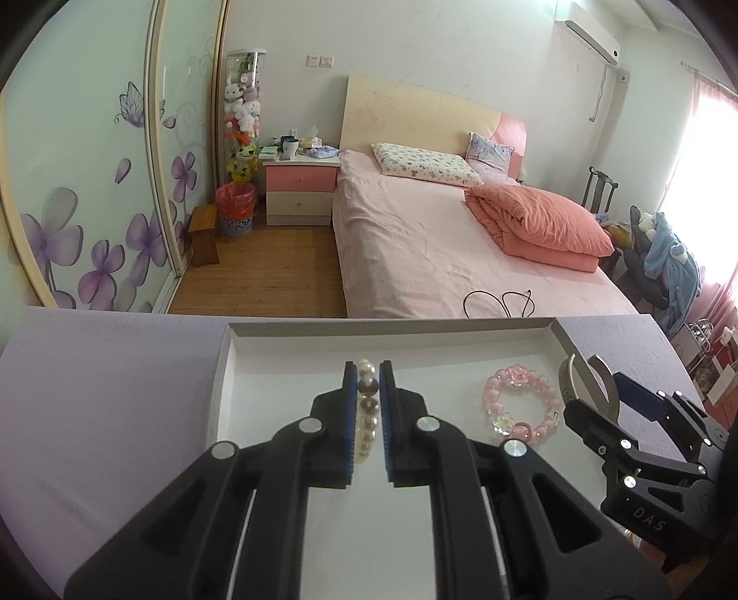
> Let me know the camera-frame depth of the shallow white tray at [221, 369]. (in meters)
0.175 meters.
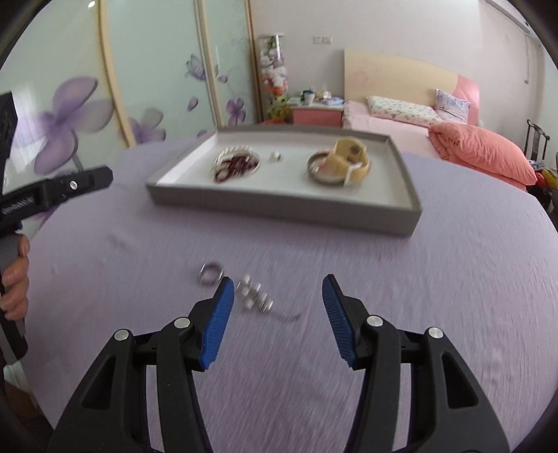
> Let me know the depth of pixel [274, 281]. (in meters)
0.172 meters.
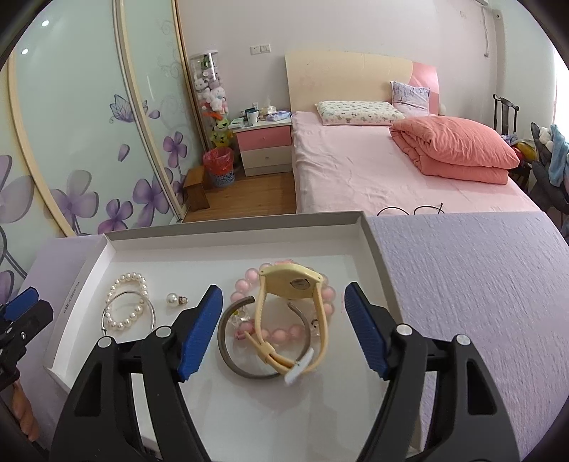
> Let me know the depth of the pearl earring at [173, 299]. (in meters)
0.176 meters.
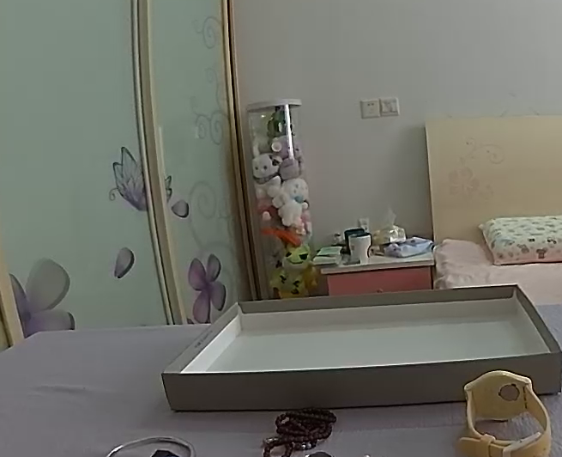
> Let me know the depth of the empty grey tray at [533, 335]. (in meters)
0.443 meters.
